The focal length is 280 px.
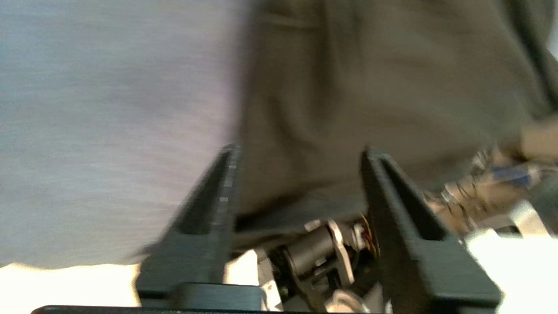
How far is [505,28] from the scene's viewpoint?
0.234m

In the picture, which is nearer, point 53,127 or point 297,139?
point 53,127

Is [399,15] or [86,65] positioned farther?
[399,15]

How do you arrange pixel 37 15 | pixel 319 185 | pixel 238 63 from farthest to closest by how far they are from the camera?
pixel 319 185 → pixel 238 63 → pixel 37 15

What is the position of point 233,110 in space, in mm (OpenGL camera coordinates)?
(-24, 27, -151)

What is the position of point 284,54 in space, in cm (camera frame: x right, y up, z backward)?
(0.3, 5.7, -15.1)

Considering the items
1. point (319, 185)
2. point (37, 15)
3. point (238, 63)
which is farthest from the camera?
point (319, 185)

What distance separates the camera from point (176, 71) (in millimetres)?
132

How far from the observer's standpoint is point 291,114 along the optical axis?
0.549 ft

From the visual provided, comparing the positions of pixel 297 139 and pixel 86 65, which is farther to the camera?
pixel 297 139

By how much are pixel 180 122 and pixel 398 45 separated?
0.148 metres

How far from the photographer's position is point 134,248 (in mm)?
183

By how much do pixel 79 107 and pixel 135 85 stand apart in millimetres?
25

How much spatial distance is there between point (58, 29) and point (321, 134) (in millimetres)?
138

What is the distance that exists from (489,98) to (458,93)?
1.77 inches

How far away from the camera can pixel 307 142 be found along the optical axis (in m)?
0.179

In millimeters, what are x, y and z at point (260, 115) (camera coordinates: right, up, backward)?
(-10, 26, -159)

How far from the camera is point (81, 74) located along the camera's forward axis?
4.69 inches

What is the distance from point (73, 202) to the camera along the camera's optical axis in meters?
0.140

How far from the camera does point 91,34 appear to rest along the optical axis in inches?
4.53

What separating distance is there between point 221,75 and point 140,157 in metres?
0.058

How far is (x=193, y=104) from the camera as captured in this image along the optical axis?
141mm

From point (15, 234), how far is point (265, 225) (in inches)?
5.22
